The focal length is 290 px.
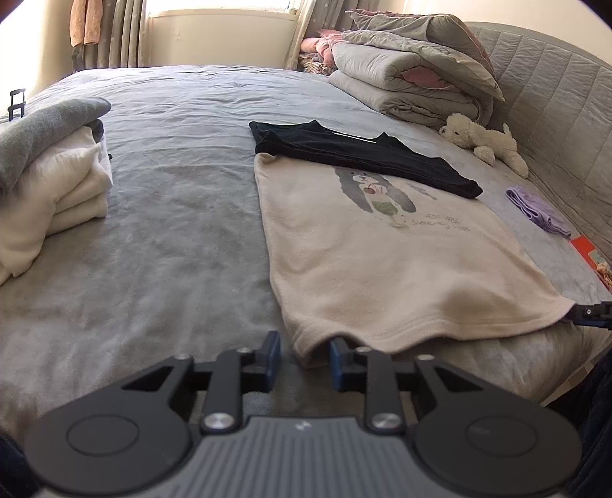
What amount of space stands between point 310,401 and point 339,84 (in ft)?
4.224

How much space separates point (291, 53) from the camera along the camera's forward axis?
192.4 centimetres

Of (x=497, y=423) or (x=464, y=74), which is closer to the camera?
(x=497, y=423)

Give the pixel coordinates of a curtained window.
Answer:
[214,3]

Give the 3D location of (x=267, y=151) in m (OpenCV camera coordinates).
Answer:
(-0.046, -0.155, 0.354)

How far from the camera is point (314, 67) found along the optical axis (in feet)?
5.764

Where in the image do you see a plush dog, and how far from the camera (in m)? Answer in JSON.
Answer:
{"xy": [482, 141], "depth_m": 0.690}

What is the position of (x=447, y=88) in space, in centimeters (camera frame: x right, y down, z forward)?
(50.8, -63.1, 75.7)

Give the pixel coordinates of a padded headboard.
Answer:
[554,114]

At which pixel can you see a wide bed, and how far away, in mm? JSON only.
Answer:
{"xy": [183, 238], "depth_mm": 222}

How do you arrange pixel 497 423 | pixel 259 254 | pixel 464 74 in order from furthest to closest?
pixel 464 74 > pixel 259 254 > pixel 497 423

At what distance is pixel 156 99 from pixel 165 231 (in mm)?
584

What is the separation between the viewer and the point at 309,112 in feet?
2.021

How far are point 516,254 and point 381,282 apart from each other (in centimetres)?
24.9

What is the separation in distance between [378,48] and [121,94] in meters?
0.936

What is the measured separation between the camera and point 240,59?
198.1 cm

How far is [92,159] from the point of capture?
0.207m

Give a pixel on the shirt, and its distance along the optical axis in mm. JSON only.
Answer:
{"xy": [386, 264], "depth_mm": 237}

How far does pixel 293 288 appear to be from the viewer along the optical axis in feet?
0.645

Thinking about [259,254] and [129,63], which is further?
[129,63]

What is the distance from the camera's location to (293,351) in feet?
0.523

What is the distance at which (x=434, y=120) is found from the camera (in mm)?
838
